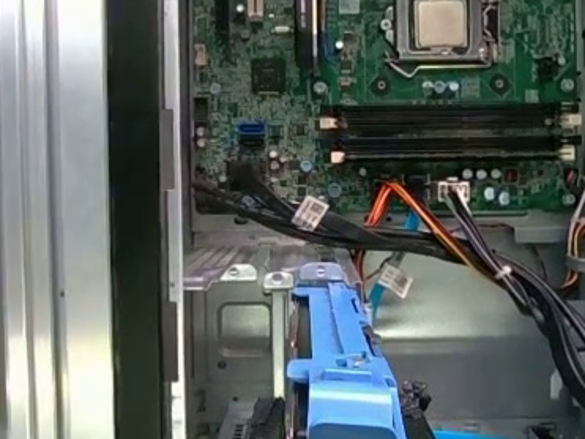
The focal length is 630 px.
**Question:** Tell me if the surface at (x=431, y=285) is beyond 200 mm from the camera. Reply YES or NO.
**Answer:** YES

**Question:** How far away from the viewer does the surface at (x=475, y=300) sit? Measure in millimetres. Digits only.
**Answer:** 417

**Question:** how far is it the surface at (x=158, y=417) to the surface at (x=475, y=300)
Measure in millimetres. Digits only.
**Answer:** 244

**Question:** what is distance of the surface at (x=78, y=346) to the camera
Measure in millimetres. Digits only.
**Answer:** 426

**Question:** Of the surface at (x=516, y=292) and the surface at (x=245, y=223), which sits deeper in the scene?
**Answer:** surface at (x=245, y=223)

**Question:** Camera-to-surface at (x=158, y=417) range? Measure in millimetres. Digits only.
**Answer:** 247

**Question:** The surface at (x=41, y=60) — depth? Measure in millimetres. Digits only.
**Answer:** 410

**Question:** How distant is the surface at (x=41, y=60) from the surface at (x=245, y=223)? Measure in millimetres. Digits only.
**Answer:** 174

